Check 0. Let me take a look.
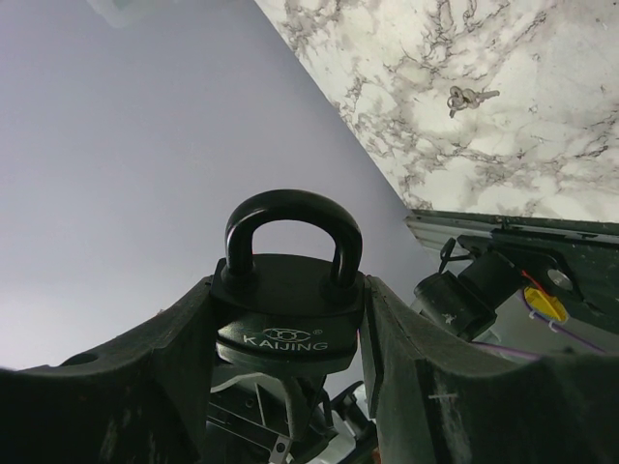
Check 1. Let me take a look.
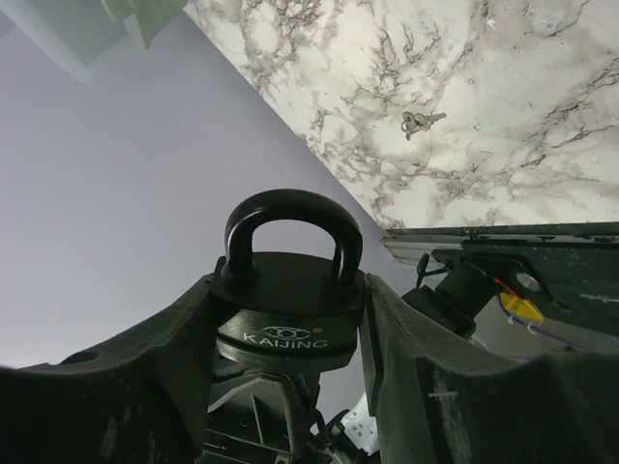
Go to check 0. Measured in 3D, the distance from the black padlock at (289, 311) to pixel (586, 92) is 25.4 cm.
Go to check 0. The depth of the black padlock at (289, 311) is 11.9 cm.
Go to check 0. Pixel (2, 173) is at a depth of 64.4 cm.
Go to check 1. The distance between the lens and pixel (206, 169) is 71.7 cm.
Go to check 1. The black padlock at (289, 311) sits 12.1 cm from the camera.
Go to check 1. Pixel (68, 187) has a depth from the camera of 66.8 cm.
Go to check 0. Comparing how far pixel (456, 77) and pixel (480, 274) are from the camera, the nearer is pixel (456, 77).
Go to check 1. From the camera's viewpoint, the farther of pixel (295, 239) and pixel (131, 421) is pixel (295, 239).
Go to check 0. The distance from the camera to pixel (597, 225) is 32.2 cm.
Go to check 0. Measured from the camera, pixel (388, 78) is 44.2 cm away.
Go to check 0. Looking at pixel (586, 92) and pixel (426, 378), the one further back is pixel (586, 92).
